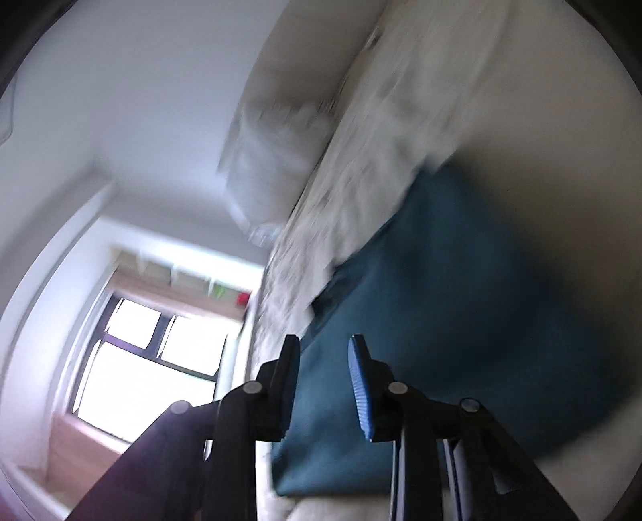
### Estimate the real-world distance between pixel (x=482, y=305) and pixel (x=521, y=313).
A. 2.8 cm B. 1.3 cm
A

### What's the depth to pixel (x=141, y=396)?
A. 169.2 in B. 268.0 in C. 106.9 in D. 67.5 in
D

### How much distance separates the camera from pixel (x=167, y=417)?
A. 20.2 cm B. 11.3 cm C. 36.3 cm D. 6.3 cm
D

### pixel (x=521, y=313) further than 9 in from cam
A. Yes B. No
B

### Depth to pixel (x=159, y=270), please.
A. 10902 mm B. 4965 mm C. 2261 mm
C

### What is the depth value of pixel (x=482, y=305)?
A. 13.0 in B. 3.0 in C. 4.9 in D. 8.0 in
C

